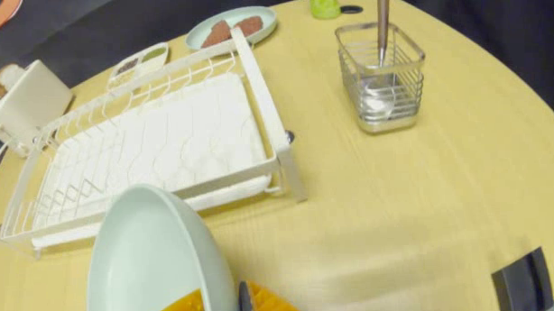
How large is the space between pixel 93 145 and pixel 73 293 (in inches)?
11.54

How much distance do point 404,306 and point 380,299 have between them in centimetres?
2.3

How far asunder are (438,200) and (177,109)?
38.2cm

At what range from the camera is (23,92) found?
1.436 feet

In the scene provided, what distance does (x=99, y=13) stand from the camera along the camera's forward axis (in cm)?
59.6

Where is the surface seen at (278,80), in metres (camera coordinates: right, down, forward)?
(0.005, -0.132, 0.437)

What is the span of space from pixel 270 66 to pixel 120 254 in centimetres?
39.3

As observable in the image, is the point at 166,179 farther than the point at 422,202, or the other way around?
the point at 166,179

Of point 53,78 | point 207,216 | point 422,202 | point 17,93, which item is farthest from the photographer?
point 53,78

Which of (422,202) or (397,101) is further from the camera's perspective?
(397,101)

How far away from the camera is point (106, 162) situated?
1.278ft

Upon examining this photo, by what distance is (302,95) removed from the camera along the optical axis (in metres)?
0.401

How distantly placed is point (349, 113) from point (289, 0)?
0.553 meters

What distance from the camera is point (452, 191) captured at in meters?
0.248

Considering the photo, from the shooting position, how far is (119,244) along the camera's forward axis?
21.8 centimetres

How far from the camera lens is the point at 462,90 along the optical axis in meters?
0.325

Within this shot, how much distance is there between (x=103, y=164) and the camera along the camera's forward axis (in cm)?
38.9

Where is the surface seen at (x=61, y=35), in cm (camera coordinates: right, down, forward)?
(-60.0, -42.5, 60.2)

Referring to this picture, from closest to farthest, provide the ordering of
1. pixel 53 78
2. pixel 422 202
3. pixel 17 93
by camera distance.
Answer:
pixel 422 202 → pixel 17 93 → pixel 53 78

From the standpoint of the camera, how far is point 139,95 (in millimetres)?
495

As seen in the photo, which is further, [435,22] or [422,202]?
[435,22]

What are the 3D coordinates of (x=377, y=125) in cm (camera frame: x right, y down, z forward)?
(11.3, -3.9, 31.0)

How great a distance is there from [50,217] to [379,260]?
1.470ft
